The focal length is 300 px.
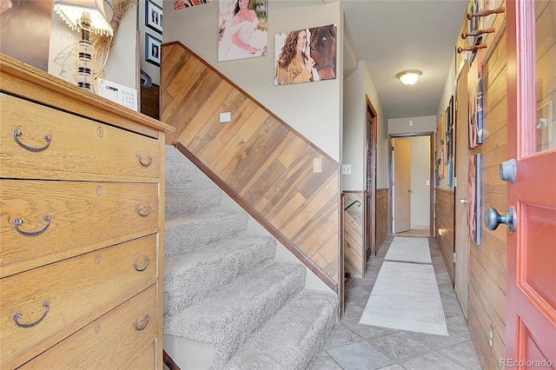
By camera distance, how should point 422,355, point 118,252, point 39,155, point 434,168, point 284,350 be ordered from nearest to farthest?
point 39,155, point 118,252, point 284,350, point 422,355, point 434,168

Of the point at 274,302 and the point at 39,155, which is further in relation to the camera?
the point at 274,302

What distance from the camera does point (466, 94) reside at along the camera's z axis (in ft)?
7.76

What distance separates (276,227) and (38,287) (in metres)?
1.89

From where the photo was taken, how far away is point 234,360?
1444mm

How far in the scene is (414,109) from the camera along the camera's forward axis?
570cm

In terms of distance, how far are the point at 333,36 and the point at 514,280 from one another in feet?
7.02

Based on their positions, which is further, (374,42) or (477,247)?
(374,42)

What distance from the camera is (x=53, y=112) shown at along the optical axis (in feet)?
2.53

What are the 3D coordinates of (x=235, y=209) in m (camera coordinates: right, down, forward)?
(-0.37, 0.22, 2.65)

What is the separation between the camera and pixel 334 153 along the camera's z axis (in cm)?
237

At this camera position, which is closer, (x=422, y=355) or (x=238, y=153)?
(x=422, y=355)

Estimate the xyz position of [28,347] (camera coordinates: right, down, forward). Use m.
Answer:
(-0.58, 0.38, 0.71)

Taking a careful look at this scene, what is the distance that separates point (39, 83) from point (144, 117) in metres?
0.39

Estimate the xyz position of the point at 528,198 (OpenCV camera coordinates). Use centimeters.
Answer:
(55, 3, 67)

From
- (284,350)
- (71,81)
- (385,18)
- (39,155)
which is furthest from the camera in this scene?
(385,18)

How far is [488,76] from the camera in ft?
5.48

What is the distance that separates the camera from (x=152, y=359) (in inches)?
46.8

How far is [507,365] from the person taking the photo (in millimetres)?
806

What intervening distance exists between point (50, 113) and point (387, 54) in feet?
11.2

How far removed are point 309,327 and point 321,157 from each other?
123cm

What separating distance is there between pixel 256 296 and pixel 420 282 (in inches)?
88.9

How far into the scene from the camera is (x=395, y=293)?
2938 millimetres
